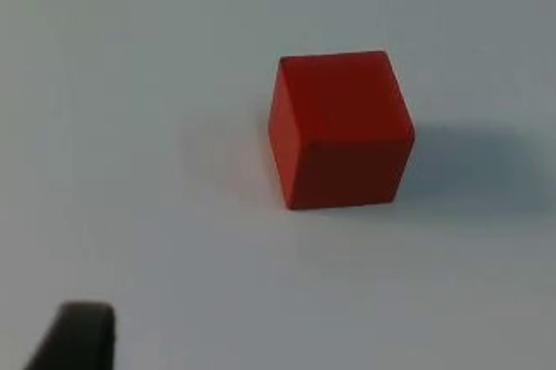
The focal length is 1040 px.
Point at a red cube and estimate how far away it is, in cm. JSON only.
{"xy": [343, 125], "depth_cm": 43.9}
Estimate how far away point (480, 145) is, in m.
0.501
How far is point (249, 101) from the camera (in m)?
0.515
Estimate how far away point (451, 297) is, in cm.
44.6
